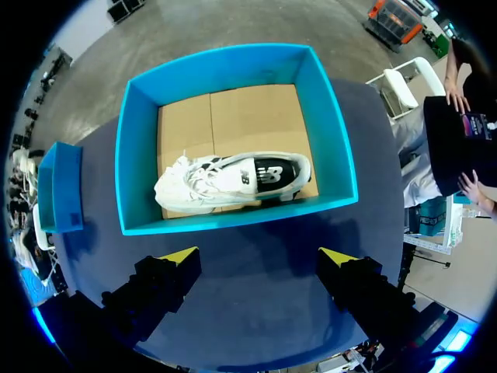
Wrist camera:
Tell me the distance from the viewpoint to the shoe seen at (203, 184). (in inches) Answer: Estimated at 9.7in.
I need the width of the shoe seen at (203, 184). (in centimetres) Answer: I'd put it at 7.2cm.
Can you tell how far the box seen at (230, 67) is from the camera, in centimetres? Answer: 26.0cm or so.
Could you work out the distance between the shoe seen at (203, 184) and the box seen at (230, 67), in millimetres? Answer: About 242mm apart.
